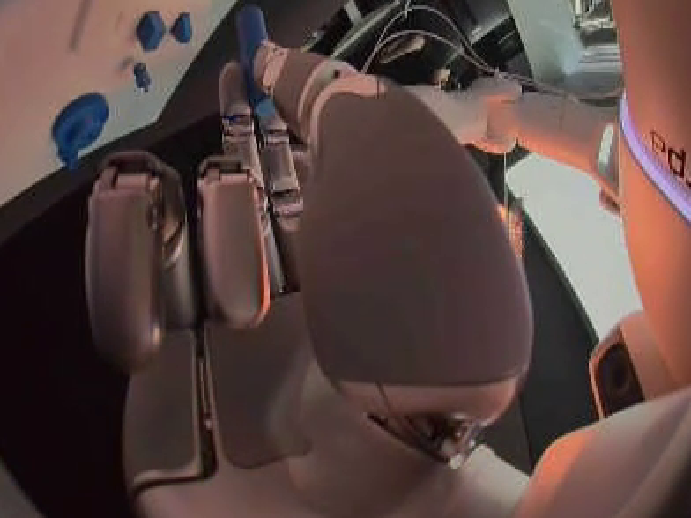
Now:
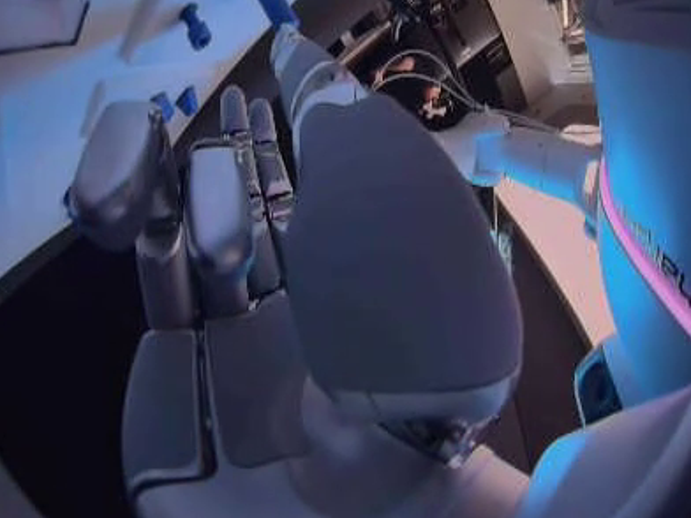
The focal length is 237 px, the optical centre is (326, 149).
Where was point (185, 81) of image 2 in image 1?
[181, 6]
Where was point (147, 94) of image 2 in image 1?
[140, 9]
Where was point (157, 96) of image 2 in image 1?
[151, 13]
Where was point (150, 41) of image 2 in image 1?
out of view
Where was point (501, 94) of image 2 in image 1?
hidden
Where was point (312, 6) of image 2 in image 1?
out of view
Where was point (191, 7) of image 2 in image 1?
out of view
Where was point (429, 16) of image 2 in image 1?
out of view
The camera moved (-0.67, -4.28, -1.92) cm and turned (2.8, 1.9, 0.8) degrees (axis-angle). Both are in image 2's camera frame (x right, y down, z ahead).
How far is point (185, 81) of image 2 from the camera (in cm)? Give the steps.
Same point in image 1: (181, 6)
Lens distortion: too large to triangulate
Depth by eye ≈ 19.1 cm
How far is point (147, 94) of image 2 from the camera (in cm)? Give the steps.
Same point in image 1: (140, 9)
Lens distortion: too large to triangulate
Depth by eye ≈ 15.4 cm
